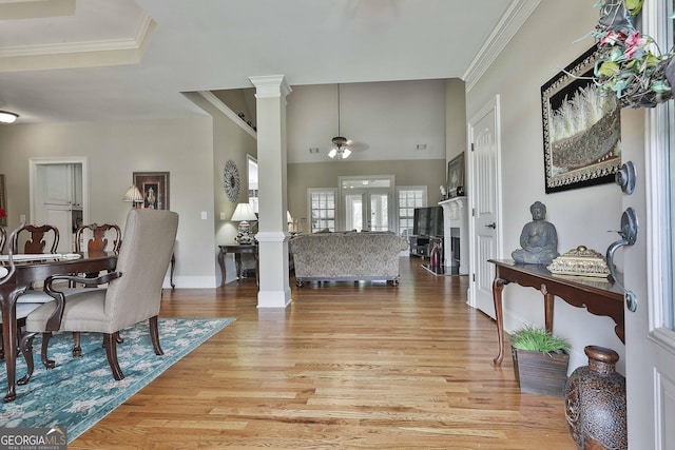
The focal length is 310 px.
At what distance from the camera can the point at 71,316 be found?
1.83 m

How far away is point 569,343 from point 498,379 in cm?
48

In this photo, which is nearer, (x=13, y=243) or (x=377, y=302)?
(x=13, y=243)

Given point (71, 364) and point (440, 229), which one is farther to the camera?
point (440, 229)

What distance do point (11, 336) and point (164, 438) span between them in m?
1.13

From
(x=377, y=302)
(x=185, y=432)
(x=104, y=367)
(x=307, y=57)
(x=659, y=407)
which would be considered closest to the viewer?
(x=659, y=407)

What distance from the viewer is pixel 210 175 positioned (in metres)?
4.71

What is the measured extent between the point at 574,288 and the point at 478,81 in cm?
270

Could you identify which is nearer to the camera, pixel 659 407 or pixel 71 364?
pixel 659 407

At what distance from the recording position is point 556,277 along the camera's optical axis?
1.42 m

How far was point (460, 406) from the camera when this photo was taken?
5.18ft

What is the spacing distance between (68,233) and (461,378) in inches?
252

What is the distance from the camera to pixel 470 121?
136 inches

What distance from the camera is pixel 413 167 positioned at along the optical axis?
846cm

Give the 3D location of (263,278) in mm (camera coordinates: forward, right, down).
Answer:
(3588, -863, 625)

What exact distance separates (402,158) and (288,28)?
20.5ft

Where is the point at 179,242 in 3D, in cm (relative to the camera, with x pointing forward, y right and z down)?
(471, -240, 27)

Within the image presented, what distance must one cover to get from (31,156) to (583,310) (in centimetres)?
705

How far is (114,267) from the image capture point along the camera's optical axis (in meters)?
2.33

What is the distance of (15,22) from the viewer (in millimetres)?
2836

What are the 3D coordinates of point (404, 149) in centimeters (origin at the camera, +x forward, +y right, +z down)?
(823, 178, -202)

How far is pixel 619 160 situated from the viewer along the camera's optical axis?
1.45m

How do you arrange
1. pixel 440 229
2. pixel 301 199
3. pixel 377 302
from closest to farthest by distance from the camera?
pixel 377 302
pixel 440 229
pixel 301 199
